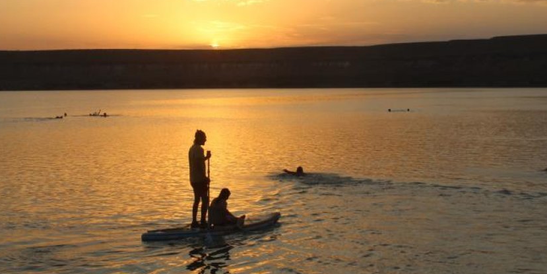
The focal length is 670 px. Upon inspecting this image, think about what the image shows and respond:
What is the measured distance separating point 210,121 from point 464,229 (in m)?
55.4

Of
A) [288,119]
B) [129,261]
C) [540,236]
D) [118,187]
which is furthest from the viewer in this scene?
[288,119]

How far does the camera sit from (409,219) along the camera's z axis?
1885 centimetres

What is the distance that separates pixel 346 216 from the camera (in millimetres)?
19281

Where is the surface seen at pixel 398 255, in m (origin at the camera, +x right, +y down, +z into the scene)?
(2.75, 2.60, 14.99)

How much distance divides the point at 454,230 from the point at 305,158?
18.3 metres

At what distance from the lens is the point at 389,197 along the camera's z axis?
22.5m

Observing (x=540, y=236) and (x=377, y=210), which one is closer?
(x=540, y=236)

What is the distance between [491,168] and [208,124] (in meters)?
40.5

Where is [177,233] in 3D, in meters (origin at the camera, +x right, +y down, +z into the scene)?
(-2.30, 2.31, 16.05)

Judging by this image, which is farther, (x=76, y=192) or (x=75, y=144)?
(x=75, y=144)

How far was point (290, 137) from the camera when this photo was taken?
163 ft

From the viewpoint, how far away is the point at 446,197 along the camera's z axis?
22.4 m

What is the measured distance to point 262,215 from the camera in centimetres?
1816

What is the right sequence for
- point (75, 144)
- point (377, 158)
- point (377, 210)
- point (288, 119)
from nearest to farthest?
1. point (377, 210)
2. point (377, 158)
3. point (75, 144)
4. point (288, 119)

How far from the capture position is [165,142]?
4559cm

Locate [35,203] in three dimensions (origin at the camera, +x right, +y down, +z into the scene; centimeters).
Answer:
(-762, 214, 2124)

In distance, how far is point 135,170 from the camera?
1182 inches

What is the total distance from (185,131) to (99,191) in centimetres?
3380

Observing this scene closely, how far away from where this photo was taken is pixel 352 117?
73295 mm

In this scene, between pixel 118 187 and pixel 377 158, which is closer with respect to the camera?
pixel 118 187

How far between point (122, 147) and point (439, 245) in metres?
29.5

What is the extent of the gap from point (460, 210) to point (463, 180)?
639cm
